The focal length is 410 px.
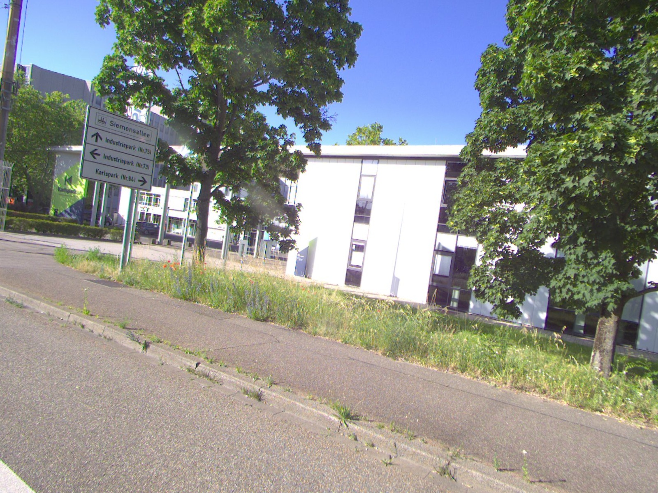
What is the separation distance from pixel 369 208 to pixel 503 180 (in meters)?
18.7

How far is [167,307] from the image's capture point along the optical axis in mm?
8166

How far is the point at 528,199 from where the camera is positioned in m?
9.06

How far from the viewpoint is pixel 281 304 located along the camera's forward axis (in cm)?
816

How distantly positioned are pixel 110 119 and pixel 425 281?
16.2 metres

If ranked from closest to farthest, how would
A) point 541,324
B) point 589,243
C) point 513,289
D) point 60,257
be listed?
point 589,243 < point 513,289 < point 60,257 < point 541,324

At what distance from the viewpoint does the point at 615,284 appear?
7.09m

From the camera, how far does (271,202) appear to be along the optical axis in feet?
51.6

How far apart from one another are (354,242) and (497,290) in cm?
1635

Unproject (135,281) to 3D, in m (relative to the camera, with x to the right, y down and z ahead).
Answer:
(-4.81, 0.86, 10.48)

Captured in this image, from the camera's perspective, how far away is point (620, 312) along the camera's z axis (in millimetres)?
7523

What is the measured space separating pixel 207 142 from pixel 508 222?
1059cm

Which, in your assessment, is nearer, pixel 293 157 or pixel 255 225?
pixel 293 157

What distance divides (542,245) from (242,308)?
644 centimetres

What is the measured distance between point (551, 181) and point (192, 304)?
7.20 meters

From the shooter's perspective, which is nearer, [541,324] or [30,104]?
[541,324]

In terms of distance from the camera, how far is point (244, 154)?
1375 cm

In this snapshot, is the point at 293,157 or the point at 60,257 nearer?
the point at 293,157

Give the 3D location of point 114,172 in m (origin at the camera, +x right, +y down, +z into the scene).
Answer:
(-5.75, -1.90, 11.40)

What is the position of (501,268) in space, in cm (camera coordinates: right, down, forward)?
(380, 48, 871)

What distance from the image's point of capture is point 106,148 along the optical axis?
1119 centimetres

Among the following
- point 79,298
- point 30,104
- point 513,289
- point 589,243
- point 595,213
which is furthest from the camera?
point 30,104

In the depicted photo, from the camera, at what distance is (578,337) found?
17.4 metres
